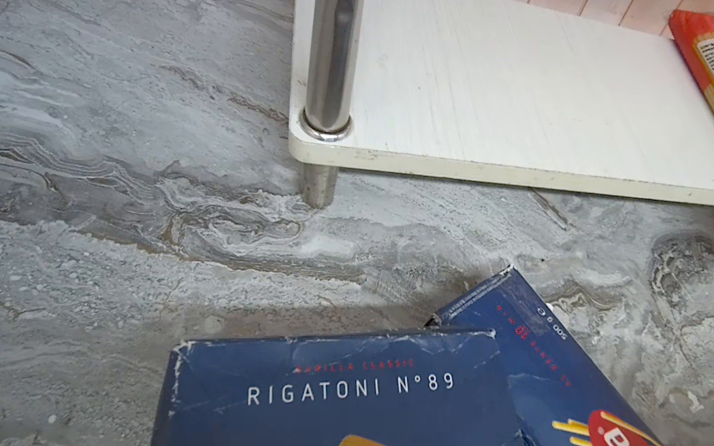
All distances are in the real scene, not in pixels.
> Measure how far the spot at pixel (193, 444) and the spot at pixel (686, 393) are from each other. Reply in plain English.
Roughly 30.9 centimetres in a straight line.
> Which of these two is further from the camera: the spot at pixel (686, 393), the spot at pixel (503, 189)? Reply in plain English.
The spot at pixel (503, 189) is the more distant one.
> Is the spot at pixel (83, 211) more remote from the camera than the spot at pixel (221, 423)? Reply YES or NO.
YES
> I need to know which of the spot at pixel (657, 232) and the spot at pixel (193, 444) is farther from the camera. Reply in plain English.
I think the spot at pixel (657, 232).
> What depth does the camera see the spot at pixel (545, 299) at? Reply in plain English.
It's 30.9 centimetres away.
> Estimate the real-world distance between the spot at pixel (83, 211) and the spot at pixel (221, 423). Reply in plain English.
The distance is about 17.9 centimetres.
